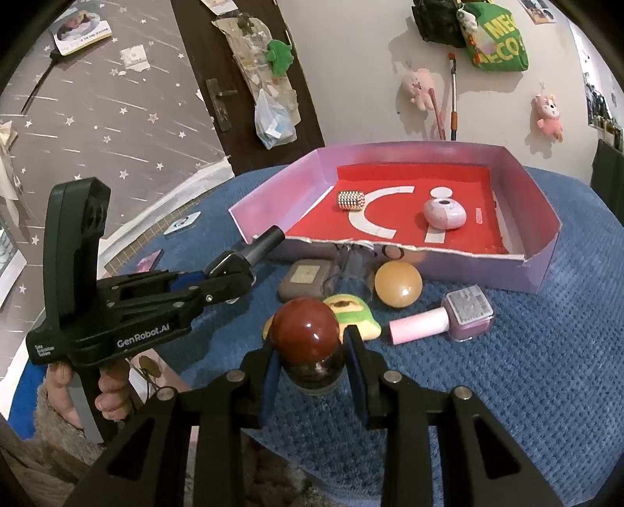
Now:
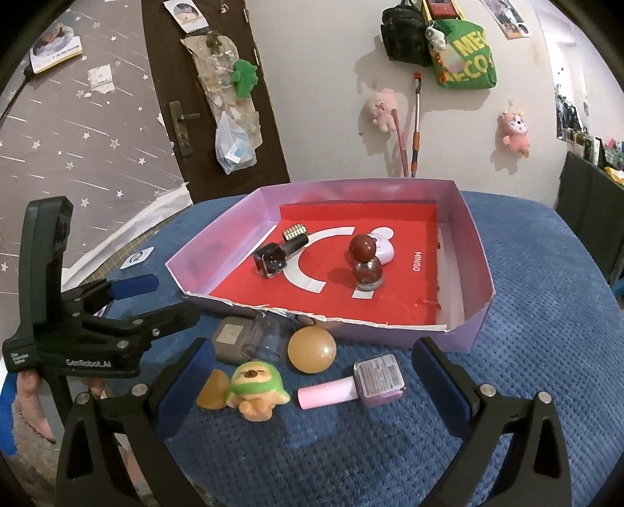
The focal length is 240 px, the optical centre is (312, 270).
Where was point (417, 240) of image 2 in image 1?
[475, 198]
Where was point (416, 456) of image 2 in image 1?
[507, 389]
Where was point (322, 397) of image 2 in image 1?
[414, 328]
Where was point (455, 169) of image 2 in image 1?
hidden
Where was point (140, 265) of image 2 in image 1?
[186, 229]
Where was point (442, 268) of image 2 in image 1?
[501, 223]
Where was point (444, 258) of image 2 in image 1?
[501, 214]
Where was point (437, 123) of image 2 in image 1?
[473, 104]
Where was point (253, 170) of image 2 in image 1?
[291, 147]
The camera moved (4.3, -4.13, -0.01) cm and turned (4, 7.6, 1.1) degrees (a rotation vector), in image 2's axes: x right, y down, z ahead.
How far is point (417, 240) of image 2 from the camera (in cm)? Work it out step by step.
Same point in image 1: (475, 198)
Lens distortion: too large to triangulate
Depth by eye ≈ 28.6 cm
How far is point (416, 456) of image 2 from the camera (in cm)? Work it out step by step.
Same point in image 1: (507, 389)
Lens distortion: too large to triangulate
Depth by eye ≈ 11.0 cm
